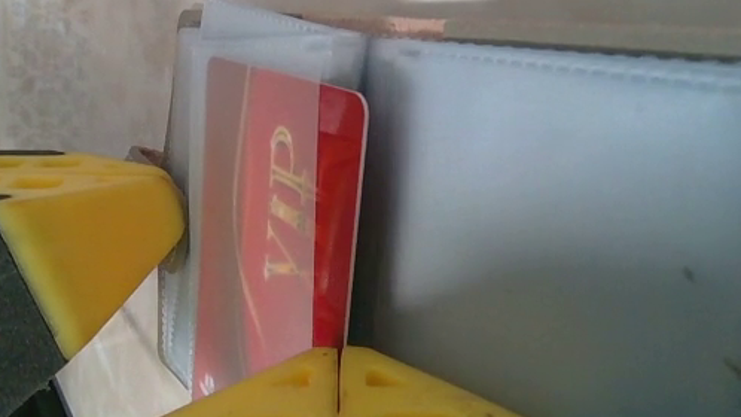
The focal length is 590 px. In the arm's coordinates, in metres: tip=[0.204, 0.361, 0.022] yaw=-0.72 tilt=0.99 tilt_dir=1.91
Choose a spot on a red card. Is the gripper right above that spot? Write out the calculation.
Red card: pixel (283, 133)
Where the gripper would land: (398, 361)
Offset right in the image ≈ -0.012 m
Offset up in the image ≈ 0.040 m
Image right, in the arm's axes = (cos(yaw), sin(yaw)) = (cos(-0.72), sin(-0.72)) = (0.752, -0.659)
Image up, in the arm's axes = (-sin(yaw), cos(yaw)) = (0.659, 0.752)
Move = offset right × image right + offset up × image up = -0.012 × (0.752, -0.659) + 0.040 × (0.659, 0.752) = (0.017, 0.038) m
New position = tip + move = (0.204, 0.361) + (0.017, 0.038) = (0.221, 0.399) m
Length of the move = √(0.017² + 0.038²) = 0.042 m
Lined up (within 0.02 m)? 0.042 ≥ 0.02, so no
